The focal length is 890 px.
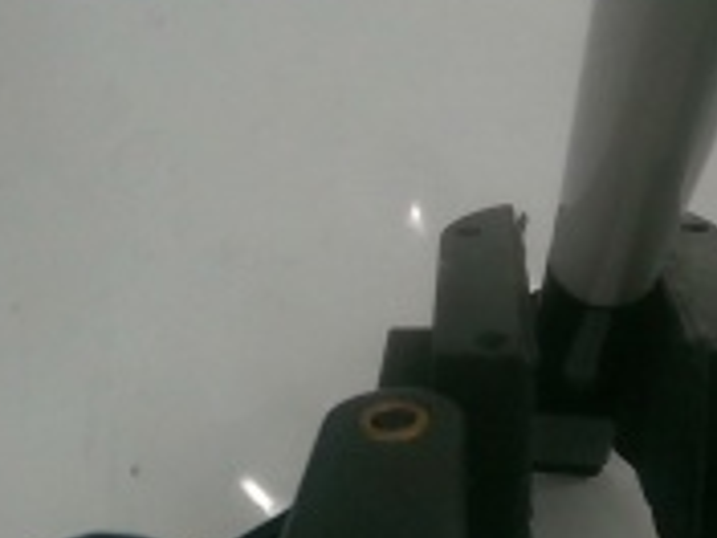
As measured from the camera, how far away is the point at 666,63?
59 mm

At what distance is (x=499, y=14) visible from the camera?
5.65 inches

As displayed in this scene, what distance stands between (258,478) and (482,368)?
6.1cm

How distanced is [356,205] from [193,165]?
0.108ft

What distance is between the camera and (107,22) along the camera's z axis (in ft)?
0.589

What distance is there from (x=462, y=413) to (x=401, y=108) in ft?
0.262

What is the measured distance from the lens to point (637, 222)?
0.248 feet

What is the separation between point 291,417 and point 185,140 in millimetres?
56

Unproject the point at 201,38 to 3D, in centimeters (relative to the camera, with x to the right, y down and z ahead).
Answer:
(-2.8, -4.3, 16.8)

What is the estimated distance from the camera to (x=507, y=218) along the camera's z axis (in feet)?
0.346

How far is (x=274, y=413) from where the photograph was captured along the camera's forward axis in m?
0.132

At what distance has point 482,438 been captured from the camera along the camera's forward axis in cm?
7.7

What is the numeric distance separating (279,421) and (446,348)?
2.29 inches

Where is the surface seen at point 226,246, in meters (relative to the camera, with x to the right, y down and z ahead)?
(-0.020, -0.004, 0.147)

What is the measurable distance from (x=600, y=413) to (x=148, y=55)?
0.115 m

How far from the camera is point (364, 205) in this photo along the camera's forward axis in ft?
0.459

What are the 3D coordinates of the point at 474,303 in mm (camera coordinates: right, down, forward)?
(11, 3, 85)

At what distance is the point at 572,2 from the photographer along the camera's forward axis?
0.456ft
